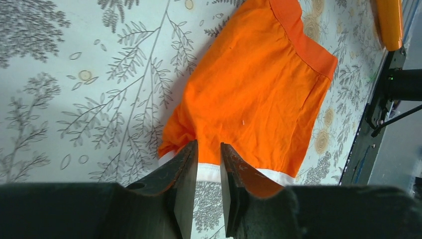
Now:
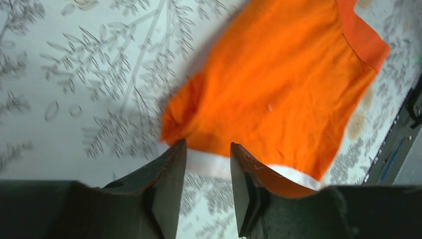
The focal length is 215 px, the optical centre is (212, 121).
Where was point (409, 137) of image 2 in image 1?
[373, 145]
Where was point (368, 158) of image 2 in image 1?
[338, 167]
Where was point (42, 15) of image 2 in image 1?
[58, 93]
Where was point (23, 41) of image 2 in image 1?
[45, 113]
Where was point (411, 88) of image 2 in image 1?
[367, 103]
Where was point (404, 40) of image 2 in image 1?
[353, 66]
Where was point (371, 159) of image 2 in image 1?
[341, 168]
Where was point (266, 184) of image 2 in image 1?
on the gripper
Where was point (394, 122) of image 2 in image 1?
[357, 133]
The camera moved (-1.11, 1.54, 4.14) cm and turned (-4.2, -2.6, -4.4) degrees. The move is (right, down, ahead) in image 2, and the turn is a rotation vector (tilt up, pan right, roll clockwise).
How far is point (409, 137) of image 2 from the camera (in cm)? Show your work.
Same point in image 1: (373, 145)
Lens distortion: small
With the camera's turn undone = (373, 145) rotated by (4.2, 2.6, 4.4) degrees = (386, 143)
Shift in x = 386 − 409 = -23 px
Pixels from centre = 386 − 212 = 174 px
Depth = (focal length × move right − pixels from centre × move ahead) ÷ shift = (215 × (-1.11) − 174 × 4.14) ÷ (-23) = (-238.65 − 720.36) ÷ (-23) = -959.01 ÷ (-23) = 41.7 cm
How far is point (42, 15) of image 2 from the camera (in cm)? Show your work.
Same point in image 1: (58, 93)
Lens distortion: small
With the camera's turn undone = (58, 93) rotated by (4.2, 2.6, 4.4) degrees = (73, 67)
Shift in y = 67 − 15 = 52 px
Pixels from centre = 67 − 121 = -54 px
Depth = (focal length × move down − pixels from centre × move ahead) ÷ shift = (215 × 1.54 − (-54) × 4.14) ÷ 52 = (331.1 − (-223.56)) ÷ 52 = 554.66 ÷ 52 = 10.7 cm
